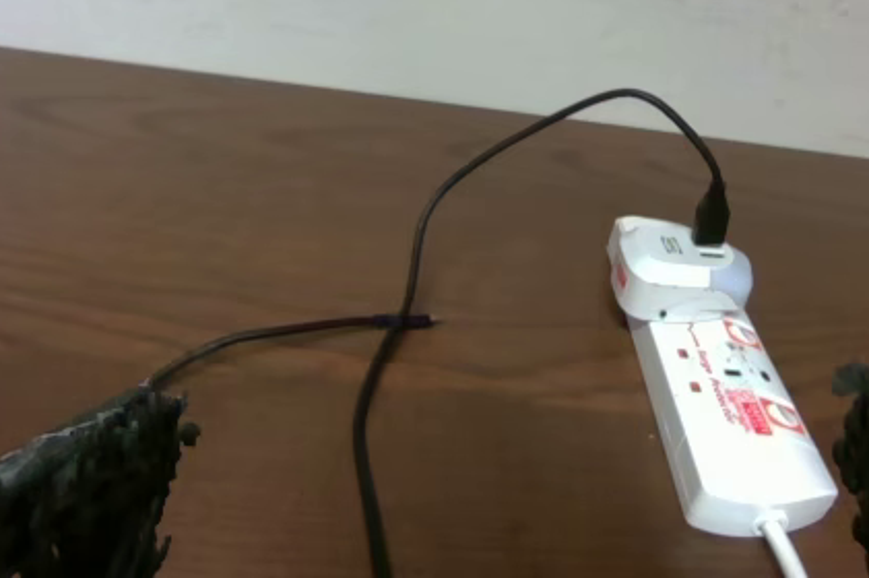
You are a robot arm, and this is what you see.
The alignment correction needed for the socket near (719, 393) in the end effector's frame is 99 mm right and 130 mm down.
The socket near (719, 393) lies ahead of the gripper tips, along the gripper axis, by 166 mm.
